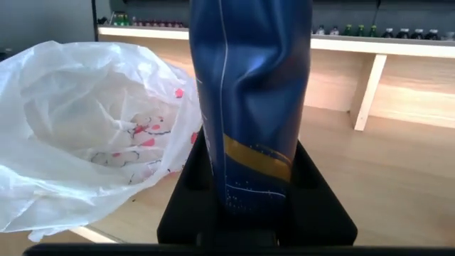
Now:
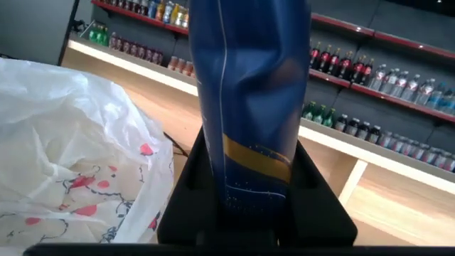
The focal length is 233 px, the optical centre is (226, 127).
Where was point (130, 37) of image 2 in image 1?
[149, 16]
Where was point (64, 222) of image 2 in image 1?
[136, 153]
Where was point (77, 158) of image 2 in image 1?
[133, 114]
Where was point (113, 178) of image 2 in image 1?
[162, 122]
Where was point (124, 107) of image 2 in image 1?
[153, 63]
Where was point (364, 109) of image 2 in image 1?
[411, 14]
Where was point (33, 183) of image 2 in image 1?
[109, 135]
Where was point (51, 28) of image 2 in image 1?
[82, 22]
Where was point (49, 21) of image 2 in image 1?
[79, 17]
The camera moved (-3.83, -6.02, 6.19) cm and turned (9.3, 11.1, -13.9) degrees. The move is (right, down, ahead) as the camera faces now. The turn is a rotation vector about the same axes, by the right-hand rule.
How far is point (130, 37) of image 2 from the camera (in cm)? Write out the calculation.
Same point in image 1: (149, 16)
Lens distortion: small
Without the rotation = (149, 16) rotated by (-9.3, -11.1, 13.9) degrees = (128, 33)
Disparity in y = 33 − 37 = -4 px, too small to triangulate
Depth by eye ≈ 203.2 cm
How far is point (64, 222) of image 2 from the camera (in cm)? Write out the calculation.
Same point in image 1: (136, 153)
Lens distortion: small
Without the rotation = (136, 153) rotated by (-9.3, -11.1, 13.9) degrees = (67, 165)
Disparity in y = 165 − 222 = -57 px
Pixels from centre = 165 − 127 = 38 px
Depth = (focal length × move down − pixels from centre × move ahead) / disparity = (233 × (-6.02) − 38 × 6.19) / (-57) = (-1402.66 − 235.22) / (-57) = -1637.88 / (-57) = 28.7 cm
